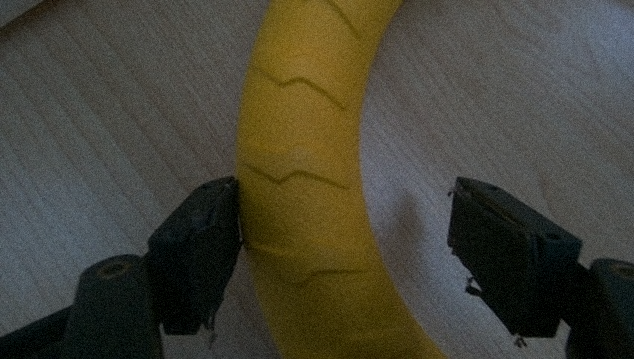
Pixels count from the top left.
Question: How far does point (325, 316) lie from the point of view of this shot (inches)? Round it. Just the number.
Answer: 3

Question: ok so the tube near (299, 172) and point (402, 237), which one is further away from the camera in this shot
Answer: point (402, 237)

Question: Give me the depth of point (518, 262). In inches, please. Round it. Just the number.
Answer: 3

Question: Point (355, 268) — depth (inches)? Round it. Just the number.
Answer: 3

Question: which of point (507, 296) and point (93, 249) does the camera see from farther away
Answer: point (93, 249)

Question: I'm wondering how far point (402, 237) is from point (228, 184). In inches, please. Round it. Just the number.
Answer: 3

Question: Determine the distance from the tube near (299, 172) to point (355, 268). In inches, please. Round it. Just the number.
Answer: 1

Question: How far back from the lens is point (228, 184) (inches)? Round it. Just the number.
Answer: 3

